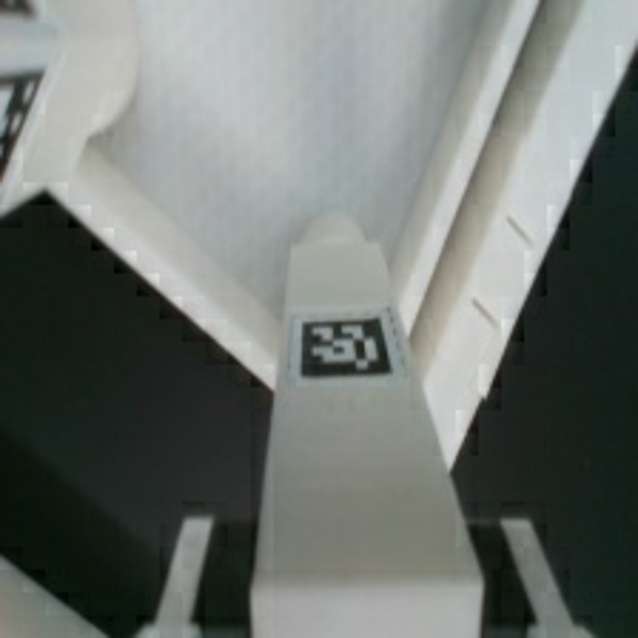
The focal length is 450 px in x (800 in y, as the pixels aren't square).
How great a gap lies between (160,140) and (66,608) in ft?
0.447

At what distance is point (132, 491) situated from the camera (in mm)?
204

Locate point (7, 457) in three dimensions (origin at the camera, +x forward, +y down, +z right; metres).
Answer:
(0.199, 0.036, -0.140)

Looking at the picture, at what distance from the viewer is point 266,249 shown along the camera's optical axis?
0.186 m

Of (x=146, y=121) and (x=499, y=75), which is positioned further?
(x=146, y=121)

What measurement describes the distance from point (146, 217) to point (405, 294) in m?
0.098

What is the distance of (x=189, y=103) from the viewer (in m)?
0.175

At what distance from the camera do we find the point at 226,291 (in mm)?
175

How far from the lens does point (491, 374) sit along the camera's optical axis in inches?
6.67

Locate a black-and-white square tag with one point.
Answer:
[348,348]

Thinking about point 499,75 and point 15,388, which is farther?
point 15,388

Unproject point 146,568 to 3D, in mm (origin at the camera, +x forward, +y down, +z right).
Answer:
(211, 67, -83)

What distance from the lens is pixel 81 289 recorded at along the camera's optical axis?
7.36 inches

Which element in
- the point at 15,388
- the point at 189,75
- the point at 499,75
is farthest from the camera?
the point at 15,388

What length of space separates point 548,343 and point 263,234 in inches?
4.98

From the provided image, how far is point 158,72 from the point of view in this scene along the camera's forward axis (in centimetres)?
17.2

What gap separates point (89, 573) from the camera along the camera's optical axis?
0.210m

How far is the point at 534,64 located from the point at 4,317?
0.708 ft
